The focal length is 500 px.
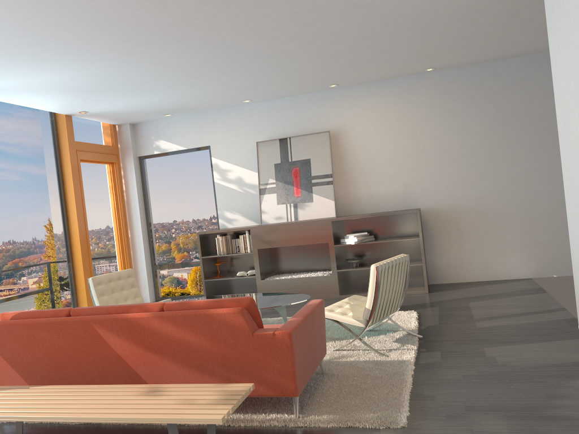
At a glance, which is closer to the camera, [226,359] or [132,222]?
[226,359]

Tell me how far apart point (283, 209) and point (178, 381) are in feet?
15.0

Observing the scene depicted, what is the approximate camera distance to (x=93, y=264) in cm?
791

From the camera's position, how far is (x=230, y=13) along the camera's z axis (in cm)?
439

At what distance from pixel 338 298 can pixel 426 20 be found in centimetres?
391

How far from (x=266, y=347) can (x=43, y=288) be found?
16.6 ft

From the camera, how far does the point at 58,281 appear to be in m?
7.29

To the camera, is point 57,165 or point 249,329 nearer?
point 249,329

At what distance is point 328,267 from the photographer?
7.28 m

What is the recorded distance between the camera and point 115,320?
11.2 feet

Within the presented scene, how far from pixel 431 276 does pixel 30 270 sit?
570cm

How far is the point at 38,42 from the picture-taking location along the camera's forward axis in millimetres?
4554

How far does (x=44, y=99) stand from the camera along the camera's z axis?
6535 millimetres

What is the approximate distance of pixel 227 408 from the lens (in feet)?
8.94

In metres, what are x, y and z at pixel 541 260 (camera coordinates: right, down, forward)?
(3.57, 0.68, 7.11)

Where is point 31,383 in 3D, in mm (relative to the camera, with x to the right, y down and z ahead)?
(-1933, 1284, 3755)

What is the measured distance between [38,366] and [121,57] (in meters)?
3.15

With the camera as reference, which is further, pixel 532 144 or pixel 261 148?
pixel 261 148

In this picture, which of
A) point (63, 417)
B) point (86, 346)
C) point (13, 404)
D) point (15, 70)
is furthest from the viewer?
point (15, 70)

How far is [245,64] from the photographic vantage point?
596 cm

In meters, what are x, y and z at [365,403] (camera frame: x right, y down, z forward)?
(0.51, 1.28, 3.38)

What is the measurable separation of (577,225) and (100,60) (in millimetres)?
4684

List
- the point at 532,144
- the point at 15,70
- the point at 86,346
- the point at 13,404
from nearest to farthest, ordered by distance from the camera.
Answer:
the point at 13,404 < the point at 86,346 < the point at 15,70 < the point at 532,144
